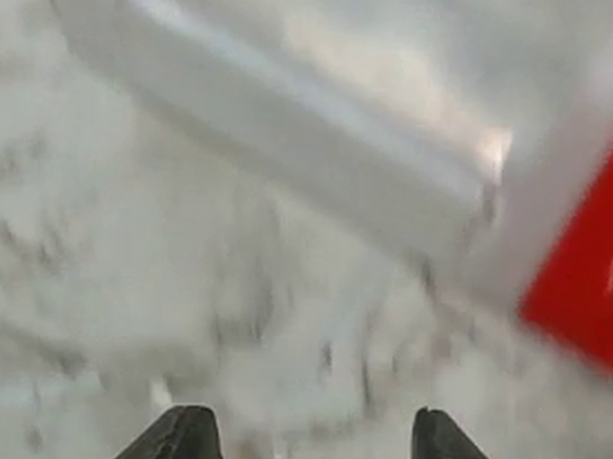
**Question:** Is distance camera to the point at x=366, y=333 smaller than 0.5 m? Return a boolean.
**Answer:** True

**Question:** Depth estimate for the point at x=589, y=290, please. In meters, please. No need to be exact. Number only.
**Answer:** 0.19

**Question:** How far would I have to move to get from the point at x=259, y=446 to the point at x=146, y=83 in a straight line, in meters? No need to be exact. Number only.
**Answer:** 0.10

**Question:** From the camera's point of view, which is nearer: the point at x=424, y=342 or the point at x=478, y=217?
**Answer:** point at x=478, y=217

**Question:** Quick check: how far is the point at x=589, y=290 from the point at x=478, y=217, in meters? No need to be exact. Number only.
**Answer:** 0.03

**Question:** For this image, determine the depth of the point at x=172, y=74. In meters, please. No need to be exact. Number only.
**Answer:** 0.22

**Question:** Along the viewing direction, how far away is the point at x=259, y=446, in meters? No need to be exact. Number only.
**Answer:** 0.25

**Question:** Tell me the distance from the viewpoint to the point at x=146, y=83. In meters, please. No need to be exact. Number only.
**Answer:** 0.23

